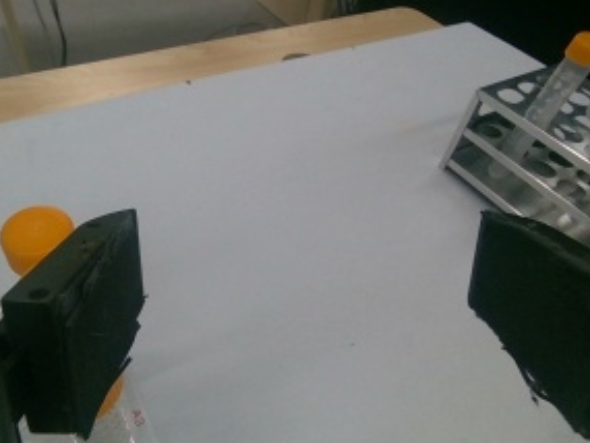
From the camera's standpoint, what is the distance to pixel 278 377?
0.233m

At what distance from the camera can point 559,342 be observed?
7.9 cm

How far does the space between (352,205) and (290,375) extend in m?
0.140

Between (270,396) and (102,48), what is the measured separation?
71.51 inches

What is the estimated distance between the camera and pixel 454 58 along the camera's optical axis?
52.0 cm

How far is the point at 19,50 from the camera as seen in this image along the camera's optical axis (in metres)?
1.371

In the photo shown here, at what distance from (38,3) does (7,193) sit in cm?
186.8

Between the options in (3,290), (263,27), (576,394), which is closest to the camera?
(576,394)

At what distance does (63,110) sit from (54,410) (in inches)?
13.62

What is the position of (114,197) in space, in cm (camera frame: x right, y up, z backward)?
(-12.3, 1.6, -29.9)

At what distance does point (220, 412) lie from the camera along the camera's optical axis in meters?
0.215

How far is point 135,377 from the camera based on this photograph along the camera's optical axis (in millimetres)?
219

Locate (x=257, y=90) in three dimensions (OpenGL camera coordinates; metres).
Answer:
(-0.035, 0.122, -0.415)

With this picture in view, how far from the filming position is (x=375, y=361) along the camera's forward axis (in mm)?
249

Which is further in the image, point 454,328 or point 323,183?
point 323,183

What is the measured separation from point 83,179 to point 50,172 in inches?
0.96

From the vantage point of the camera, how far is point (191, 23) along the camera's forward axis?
1.948 meters

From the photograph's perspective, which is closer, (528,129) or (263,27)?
(528,129)

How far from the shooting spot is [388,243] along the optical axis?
31.1 cm

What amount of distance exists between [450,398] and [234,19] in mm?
2083

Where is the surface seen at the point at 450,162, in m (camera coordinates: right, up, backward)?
(0.122, 0.047, -0.366)

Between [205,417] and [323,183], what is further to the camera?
[323,183]

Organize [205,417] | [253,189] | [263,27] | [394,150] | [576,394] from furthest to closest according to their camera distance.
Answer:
[263,27] → [394,150] → [253,189] → [205,417] → [576,394]
